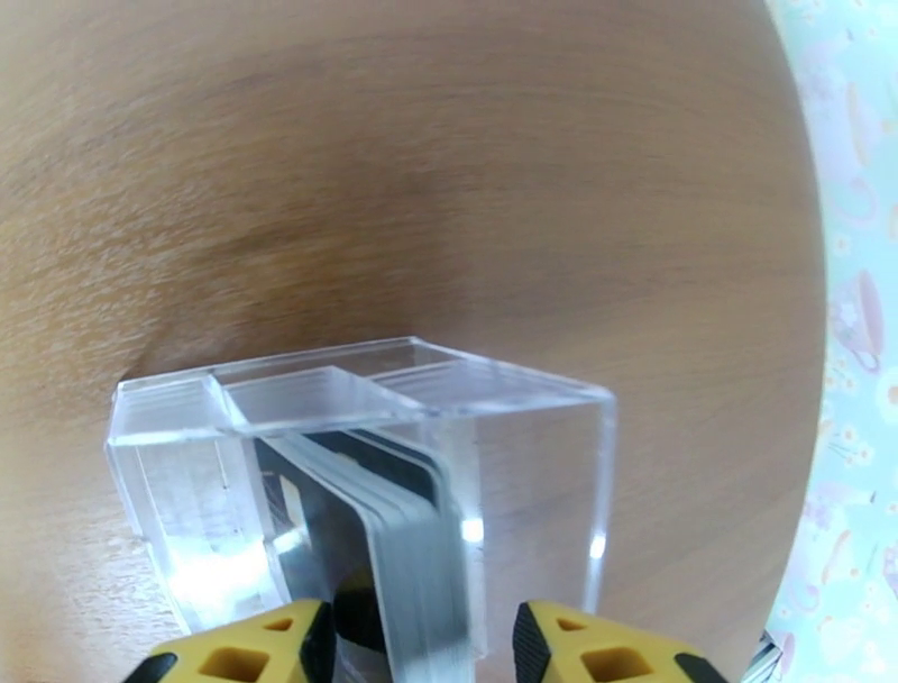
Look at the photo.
Input: State the distance between the gripper fingertips and the credit cards at pixel (403, 528). Tell me briefly.
Output: 27 mm, roughly.
